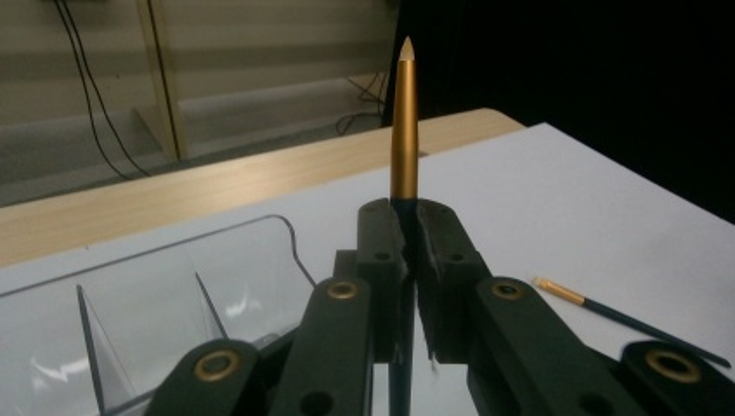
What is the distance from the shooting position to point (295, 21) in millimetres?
1487

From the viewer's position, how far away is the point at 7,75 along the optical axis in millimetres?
1005

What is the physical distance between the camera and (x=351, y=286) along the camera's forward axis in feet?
0.234

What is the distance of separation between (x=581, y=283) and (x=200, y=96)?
1447mm

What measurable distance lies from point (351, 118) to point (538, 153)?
1.649 meters

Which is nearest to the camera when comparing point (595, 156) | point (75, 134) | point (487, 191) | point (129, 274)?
point (129, 274)

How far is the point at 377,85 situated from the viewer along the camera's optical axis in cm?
209.1

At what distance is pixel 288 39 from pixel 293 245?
5.027 feet

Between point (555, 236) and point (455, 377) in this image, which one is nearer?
point (455, 377)

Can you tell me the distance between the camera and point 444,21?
136.3 cm

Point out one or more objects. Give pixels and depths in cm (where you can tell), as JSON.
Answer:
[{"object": "pen", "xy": [403, 130]}, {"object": "holder", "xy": [174, 286], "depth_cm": 16.6}]

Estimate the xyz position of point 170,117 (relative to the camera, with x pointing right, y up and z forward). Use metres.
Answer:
(-0.730, 0.337, 1.383)

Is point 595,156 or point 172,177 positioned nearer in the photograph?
point 172,177

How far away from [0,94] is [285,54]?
90.2 cm

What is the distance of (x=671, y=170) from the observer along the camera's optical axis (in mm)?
963

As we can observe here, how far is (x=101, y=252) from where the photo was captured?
0.889 feet

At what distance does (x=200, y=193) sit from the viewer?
369 millimetres

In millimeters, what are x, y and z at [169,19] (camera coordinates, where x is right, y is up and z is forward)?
(-640, 605, 1198)
